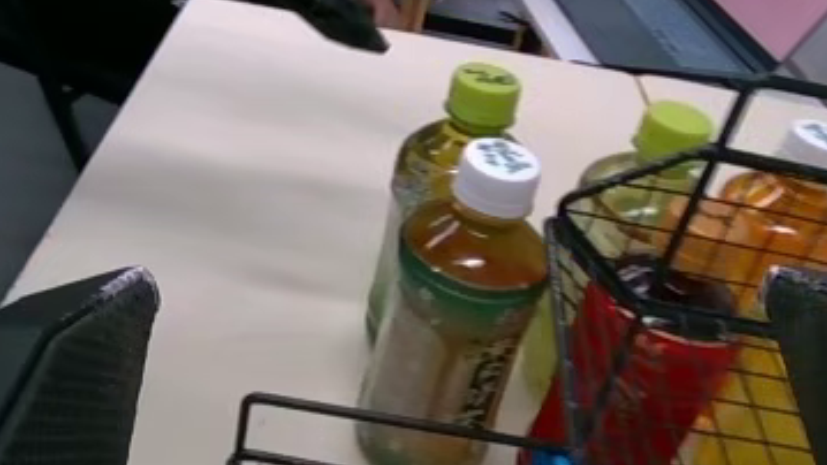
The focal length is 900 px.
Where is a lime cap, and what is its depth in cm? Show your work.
Position in the image: (482, 97)
Endpoints: (449, 89), (517, 102)
Size in pixels = sqrt((517 - 449)^2 + (102 - 89)^2) = 69 px
Real size: about 2.8 cm
Distance from the camera = focal length * real size / size in pixels = 900 * 2.8 / 69 = 36.5 cm
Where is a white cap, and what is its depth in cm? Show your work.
Position in the image: (498, 173)
Endpoints: (486, 215), (511, 141)
Size in pixels = sqrt((511 - 486)^2 + (215 - 141)^2) = 78 px
Real size: about 2.9 cm
Distance from the camera = focal length * real size / size in pixels = 900 * 2.9 / 78 = 33.5 cm
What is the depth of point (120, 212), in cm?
49.1
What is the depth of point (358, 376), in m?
0.422
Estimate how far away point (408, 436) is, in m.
0.360
